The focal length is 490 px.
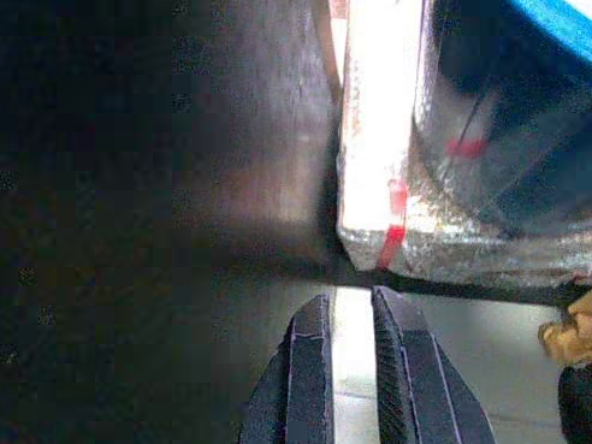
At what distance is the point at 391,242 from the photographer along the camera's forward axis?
1.649 feet

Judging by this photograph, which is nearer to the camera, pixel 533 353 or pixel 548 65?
pixel 548 65

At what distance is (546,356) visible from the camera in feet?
2.05

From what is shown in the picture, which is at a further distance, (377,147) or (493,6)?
(377,147)

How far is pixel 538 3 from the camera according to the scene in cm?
17.7

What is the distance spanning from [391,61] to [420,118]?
0.358 ft

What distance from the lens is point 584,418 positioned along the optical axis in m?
0.59

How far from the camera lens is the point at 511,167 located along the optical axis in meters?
0.30

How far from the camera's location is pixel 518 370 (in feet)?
2.05

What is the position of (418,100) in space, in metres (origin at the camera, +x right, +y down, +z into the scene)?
(0.100, -0.099, 0.407)

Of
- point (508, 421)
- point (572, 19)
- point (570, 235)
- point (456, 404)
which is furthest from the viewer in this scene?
point (508, 421)

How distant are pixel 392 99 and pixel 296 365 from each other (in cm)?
43.2

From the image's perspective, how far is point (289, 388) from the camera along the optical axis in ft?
0.25

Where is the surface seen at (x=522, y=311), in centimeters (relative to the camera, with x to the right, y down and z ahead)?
(29.9, 11.8, 63.8)

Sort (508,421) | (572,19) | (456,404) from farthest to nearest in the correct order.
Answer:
(508,421) > (572,19) > (456,404)

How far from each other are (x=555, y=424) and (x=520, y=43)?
58.1 cm

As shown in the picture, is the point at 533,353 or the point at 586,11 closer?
the point at 586,11

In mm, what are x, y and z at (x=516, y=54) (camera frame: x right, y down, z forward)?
(89, -67, 201)

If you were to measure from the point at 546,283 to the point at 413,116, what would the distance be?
265 mm

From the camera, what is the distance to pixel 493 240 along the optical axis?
0.46 metres

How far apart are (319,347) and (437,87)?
266mm

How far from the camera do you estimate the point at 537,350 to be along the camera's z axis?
0.63m

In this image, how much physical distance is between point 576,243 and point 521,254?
0.154 ft
